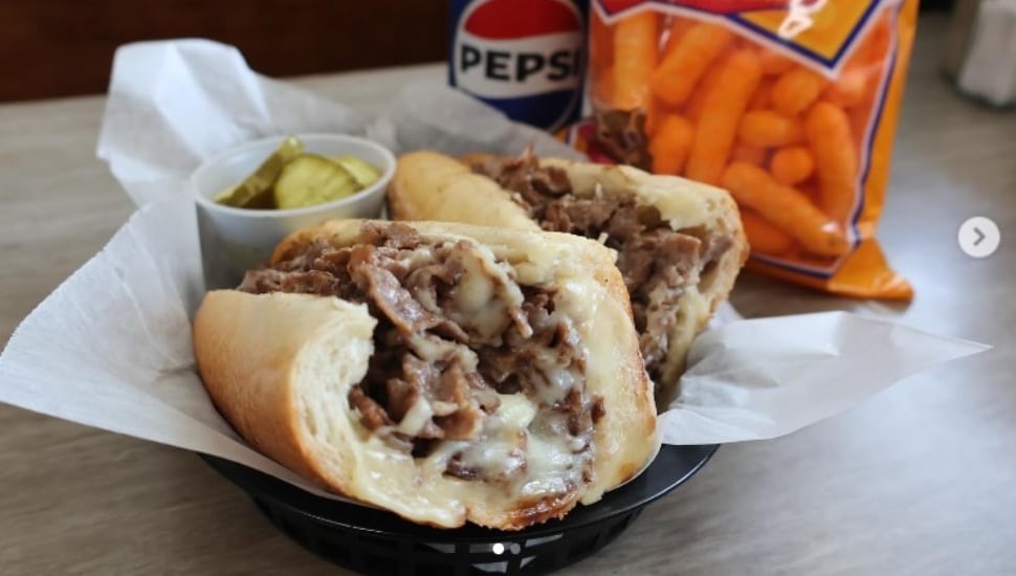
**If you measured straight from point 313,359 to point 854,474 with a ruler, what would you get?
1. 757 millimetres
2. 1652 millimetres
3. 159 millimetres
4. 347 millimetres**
3

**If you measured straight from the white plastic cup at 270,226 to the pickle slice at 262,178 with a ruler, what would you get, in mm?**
24 millimetres

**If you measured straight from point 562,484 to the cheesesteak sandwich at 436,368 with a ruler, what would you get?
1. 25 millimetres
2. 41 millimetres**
2

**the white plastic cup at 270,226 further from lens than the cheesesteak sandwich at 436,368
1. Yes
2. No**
1

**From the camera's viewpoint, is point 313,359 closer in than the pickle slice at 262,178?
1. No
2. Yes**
2

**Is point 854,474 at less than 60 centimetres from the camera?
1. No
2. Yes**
2

